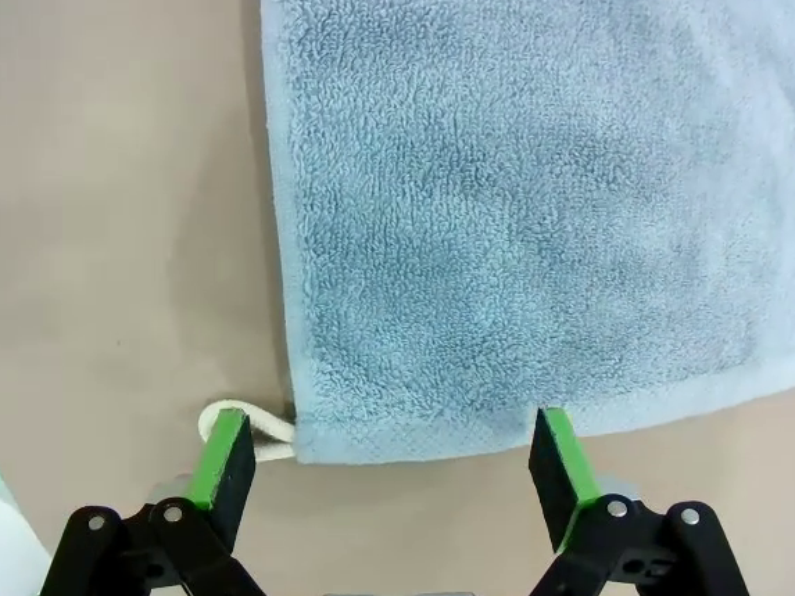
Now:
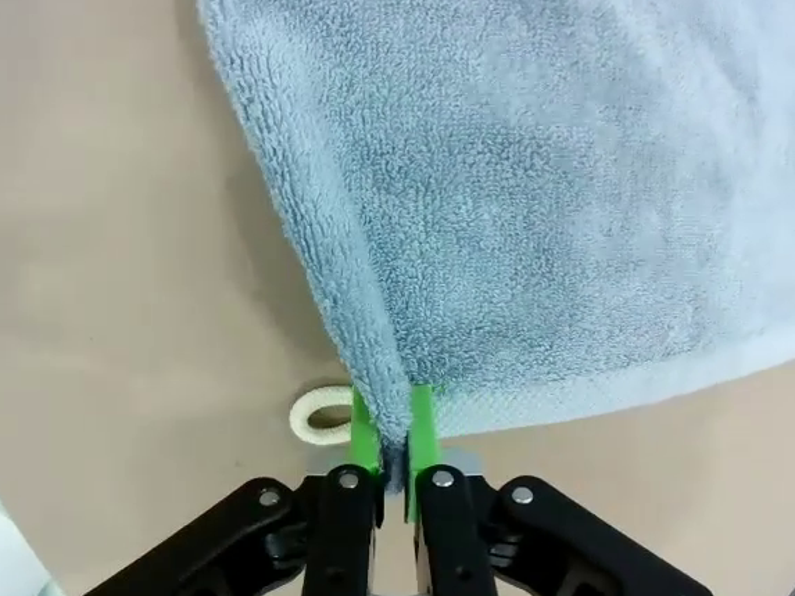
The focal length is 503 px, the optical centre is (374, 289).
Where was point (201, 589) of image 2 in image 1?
on the gripper
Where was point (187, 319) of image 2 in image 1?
[238, 323]
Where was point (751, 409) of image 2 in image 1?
[776, 424]
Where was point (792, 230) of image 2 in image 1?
out of view
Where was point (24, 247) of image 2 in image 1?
[60, 241]
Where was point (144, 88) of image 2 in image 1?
[204, 77]
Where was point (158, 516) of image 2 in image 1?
hidden
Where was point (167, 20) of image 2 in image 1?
[231, 6]
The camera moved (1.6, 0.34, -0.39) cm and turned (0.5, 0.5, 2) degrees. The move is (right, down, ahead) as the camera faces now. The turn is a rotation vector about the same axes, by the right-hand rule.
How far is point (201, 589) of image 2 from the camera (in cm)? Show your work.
Same point in image 1: it moves with the camera, so can't triangulate
Estimated depth: about 7.7 cm
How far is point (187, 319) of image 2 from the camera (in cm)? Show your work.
Same point in image 1: (238, 323)
Lens distortion: too large to triangulate
Estimated depth: about 14.4 cm
